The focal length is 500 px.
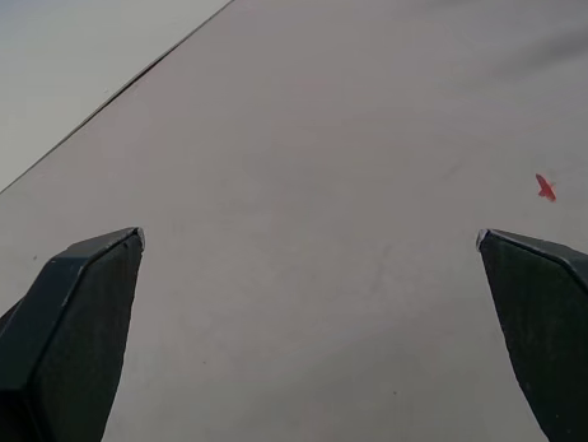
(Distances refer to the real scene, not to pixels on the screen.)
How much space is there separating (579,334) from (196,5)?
328mm

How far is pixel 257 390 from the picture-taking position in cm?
18.4

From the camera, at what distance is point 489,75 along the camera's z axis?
11.10 inches

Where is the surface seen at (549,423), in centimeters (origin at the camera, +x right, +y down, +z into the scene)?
(4.0, 3.2, 8.0)

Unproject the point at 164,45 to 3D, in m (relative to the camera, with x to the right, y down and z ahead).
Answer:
(-0.082, -0.112, 0.312)

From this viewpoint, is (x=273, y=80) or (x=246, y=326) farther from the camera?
(x=273, y=80)

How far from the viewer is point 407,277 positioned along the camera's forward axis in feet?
0.694

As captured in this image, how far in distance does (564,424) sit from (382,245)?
0.480ft

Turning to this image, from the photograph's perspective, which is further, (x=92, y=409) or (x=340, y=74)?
(x=340, y=74)

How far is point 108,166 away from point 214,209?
0.213 ft

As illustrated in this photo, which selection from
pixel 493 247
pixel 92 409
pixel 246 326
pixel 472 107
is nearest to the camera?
pixel 92 409

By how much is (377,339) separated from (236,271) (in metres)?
0.065

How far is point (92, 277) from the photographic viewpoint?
74mm

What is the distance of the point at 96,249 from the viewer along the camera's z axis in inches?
3.19

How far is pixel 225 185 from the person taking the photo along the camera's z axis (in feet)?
0.797

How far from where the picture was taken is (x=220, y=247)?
223mm

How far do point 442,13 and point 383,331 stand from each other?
0.222 meters

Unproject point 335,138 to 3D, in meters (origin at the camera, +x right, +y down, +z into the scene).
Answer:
(0.021, -0.043, 0.259)

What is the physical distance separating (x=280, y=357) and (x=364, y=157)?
0.110 meters

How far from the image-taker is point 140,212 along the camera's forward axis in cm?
23.5

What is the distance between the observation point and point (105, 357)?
0.079 metres

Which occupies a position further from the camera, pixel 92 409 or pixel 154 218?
pixel 154 218

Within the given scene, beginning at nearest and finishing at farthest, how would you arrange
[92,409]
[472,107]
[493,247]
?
[92,409]
[493,247]
[472,107]
